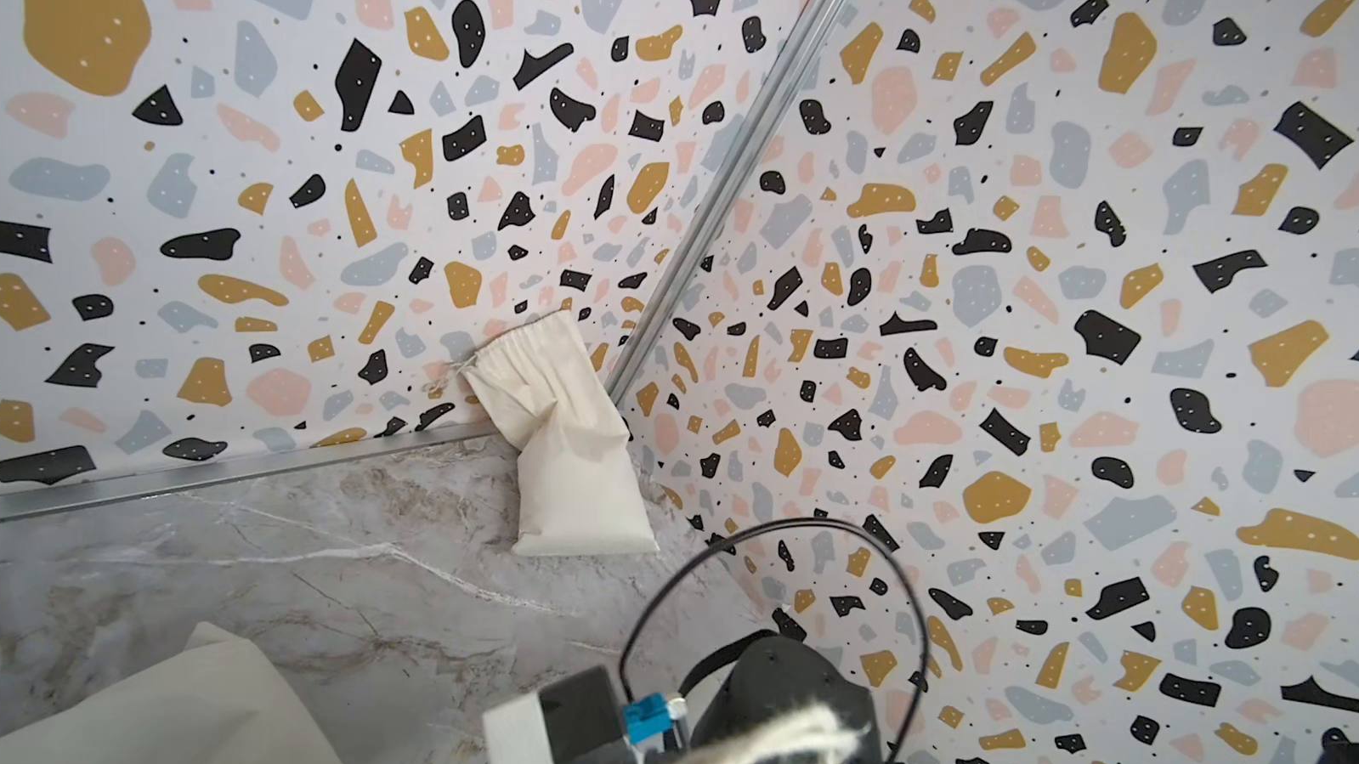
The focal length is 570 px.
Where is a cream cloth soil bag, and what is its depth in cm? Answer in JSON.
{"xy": [531, 375], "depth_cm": 71.3}
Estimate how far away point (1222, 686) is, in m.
0.578
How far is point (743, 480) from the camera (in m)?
0.857
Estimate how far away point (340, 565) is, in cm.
53.3
